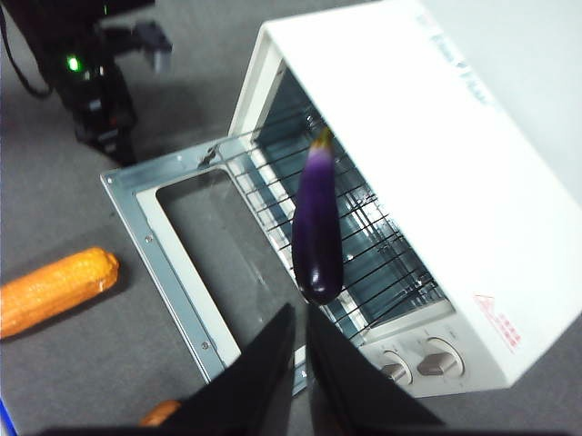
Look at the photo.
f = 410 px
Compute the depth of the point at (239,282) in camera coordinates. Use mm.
475 mm
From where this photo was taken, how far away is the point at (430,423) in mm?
65 mm
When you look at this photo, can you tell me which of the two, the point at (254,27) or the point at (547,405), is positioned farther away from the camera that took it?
the point at (254,27)
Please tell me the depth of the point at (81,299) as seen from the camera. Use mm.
389 mm
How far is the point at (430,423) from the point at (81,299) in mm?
397 mm
